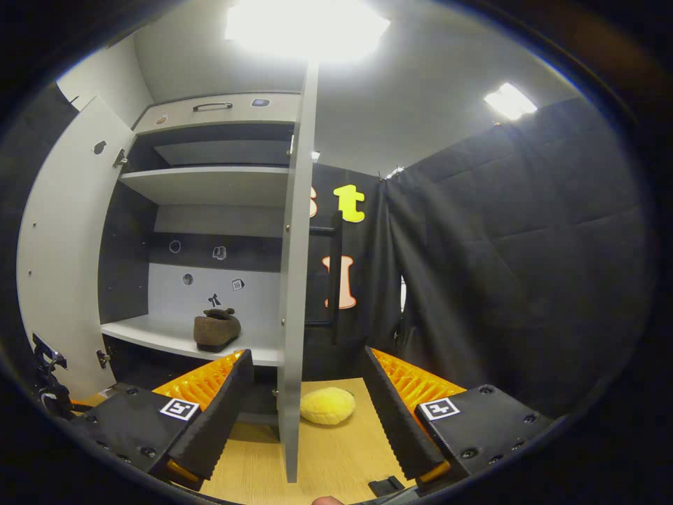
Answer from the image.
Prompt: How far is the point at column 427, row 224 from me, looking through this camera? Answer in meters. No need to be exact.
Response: 1.06m.

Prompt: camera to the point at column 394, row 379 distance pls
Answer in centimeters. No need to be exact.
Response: 10cm.

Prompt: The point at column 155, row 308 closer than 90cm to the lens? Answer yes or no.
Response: Yes.

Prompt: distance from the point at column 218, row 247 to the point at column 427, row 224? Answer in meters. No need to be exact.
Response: 0.95m.

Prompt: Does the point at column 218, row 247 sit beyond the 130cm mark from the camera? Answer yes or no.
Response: No.

